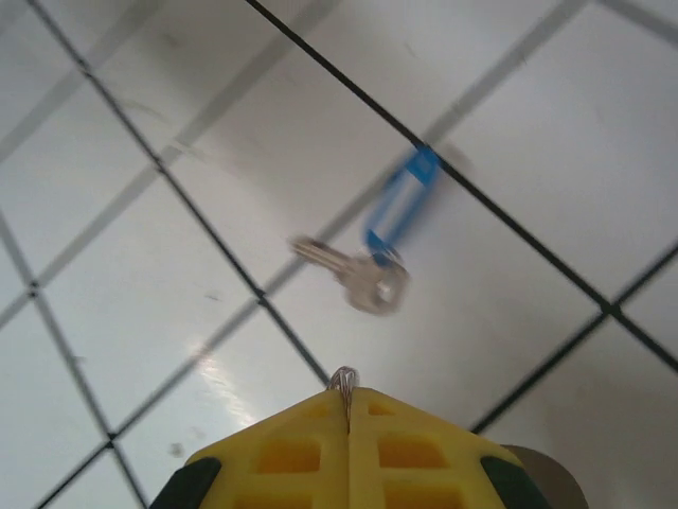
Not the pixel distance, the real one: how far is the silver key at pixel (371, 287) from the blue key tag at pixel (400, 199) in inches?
About 1.5 inches.
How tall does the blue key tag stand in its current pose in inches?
About 0.9 inches.
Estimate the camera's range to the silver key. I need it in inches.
About 7.0 inches.
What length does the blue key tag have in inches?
About 1.9 inches.
